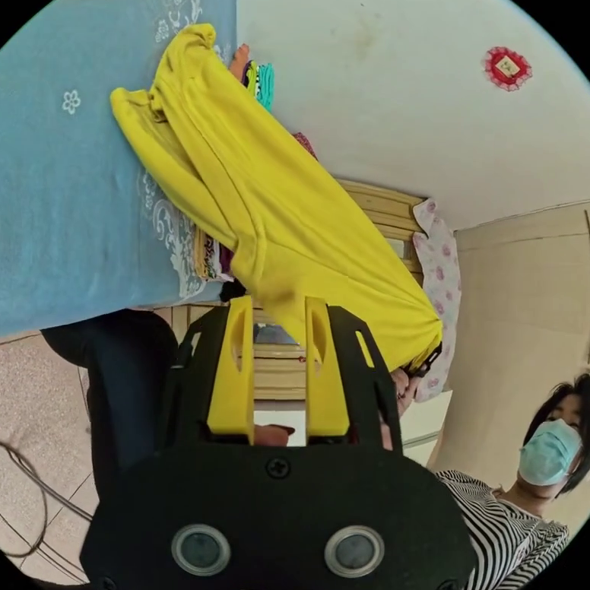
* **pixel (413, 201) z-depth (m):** 2.07
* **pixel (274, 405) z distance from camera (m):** 1.83
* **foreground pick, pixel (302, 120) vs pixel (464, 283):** pixel (302, 120)
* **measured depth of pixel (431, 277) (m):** 2.03
